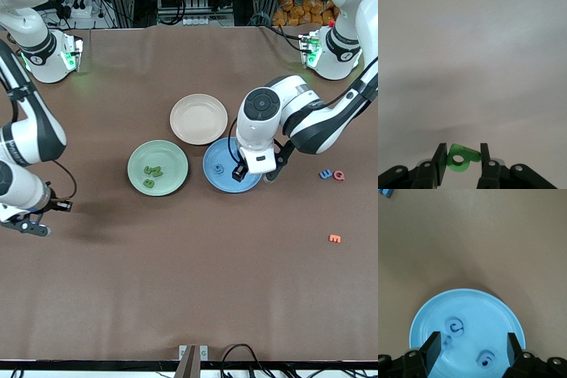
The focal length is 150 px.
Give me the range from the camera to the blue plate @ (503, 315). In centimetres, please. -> Approximately 25.5 centimeters.
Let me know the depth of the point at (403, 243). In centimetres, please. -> Approximately 27.9 centimeters.
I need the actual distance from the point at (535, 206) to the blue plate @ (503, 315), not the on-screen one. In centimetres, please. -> Approximately 18.4 centimeters.
